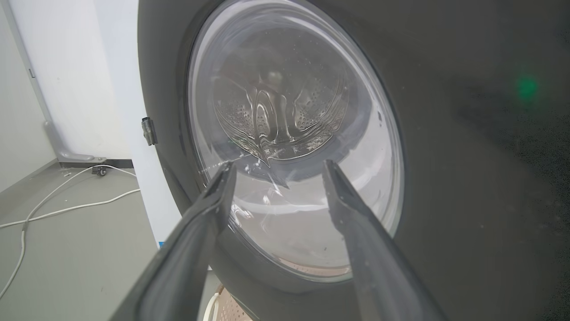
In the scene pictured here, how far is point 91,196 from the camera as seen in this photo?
89.0 centimetres

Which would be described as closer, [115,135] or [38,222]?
[38,222]

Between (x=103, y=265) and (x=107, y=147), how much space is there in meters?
0.619

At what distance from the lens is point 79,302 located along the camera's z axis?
20.68 inches

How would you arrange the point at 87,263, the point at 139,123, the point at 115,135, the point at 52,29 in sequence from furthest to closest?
the point at 115,135 > the point at 52,29 > the point at 87,263 > the point at 139,123

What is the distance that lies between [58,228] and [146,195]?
58.1cm

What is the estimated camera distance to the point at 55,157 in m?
0.991

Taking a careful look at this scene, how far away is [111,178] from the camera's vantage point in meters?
1.009

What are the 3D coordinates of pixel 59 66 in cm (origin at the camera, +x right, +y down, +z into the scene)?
(-90.1, -35.9, 84.3)

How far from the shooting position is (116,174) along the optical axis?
1036mm

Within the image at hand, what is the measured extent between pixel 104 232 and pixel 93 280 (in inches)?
7.67

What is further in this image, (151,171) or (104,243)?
(104,243)

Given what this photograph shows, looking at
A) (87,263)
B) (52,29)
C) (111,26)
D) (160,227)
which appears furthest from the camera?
(52,29)

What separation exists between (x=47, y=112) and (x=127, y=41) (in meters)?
0.993

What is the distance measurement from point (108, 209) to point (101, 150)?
36.8 centimetres

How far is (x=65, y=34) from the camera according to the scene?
2.603ft

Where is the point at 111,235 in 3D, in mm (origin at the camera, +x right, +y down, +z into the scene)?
(-577, 272, 721)

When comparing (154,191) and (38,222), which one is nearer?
(154,191)

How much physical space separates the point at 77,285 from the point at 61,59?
849 mm

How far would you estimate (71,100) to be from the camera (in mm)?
911

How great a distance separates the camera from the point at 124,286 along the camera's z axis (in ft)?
1.887

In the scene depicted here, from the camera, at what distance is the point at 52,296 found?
20.93 inches

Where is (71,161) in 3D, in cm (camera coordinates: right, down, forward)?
(-101.3, 3.2, 101.5)
